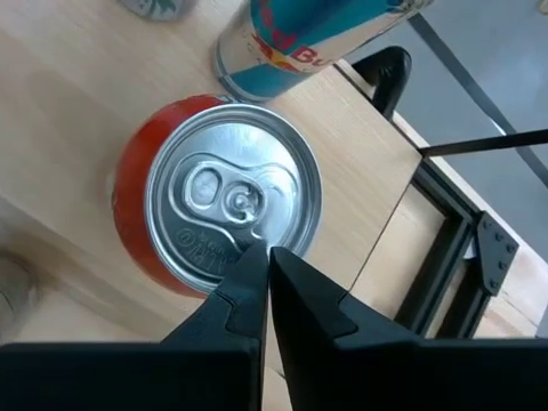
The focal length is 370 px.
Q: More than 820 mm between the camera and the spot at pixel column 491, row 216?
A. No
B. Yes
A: A. No
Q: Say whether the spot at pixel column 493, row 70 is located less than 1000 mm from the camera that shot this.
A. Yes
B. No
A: B. No
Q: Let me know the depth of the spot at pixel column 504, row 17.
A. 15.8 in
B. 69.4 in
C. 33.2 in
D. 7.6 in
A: B. 69.4 in
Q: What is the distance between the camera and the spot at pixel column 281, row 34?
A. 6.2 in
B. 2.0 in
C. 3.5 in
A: A. 6.2 in
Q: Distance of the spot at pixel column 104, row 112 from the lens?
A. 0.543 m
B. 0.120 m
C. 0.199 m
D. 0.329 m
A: C. 0.199 m
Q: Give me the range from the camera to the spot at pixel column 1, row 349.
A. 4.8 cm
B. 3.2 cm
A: B. 3.2 cm
